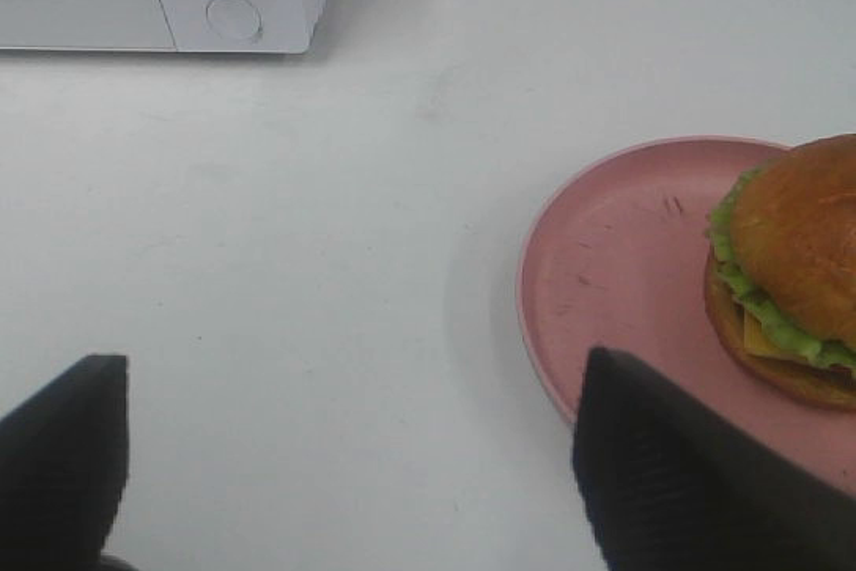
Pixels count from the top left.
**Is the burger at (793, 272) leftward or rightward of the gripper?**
Right

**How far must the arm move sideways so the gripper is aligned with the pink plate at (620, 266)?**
Right 144 millimetres

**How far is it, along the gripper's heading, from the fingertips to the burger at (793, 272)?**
170 millimetres

